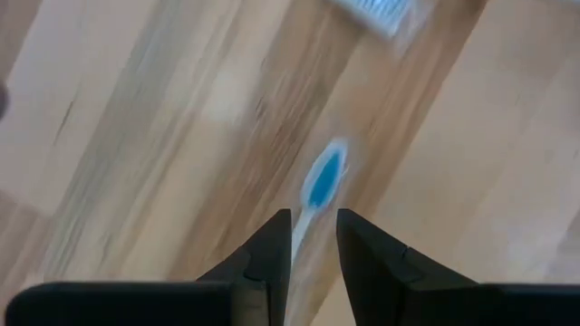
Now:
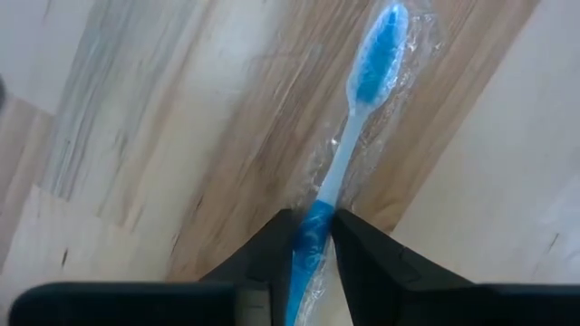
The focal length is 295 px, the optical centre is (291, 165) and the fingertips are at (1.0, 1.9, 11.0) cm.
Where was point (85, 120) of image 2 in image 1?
[77, 222]
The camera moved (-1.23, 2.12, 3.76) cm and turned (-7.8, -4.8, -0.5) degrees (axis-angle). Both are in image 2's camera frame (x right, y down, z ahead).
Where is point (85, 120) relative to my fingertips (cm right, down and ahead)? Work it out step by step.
Match in image 1: (77, 222)
Lens distortion: small
Corrected for the turn = (77, 222) rotated by (7.8, 4.8, 0.5) degrees = (115, 178)
Disparity in y = 178 − 120 = 58 px
Pixels from centre = 178 − 165 = 13 px
Depth = (focal length × move down − pixels from centre × move ahead) ÷ disparity = (295 × 2.12 − 13 × 3.76) ÷ 58 = (625.4 − 48.88) ÷ 58 = 576.52 ÷ 58 = 9.9 cm
Right of the camera = (x − centre x) × depth ÷ focal length = (85 − 291) × 9.9 ÷ 295 = -6.9 cm
Down from the camera = (y − centre y) × depth ÷ focal length = (120 − 165) × 9.9 ÷ 295 = -1.5 cm
From the fingertips = (right, down, depth) − fingertips = (-6.9, -1.5, 9.9) − (1.0, 1.9, 11.0) = (-7.9, -3.4, -1.1) cm
Between the fingers? no
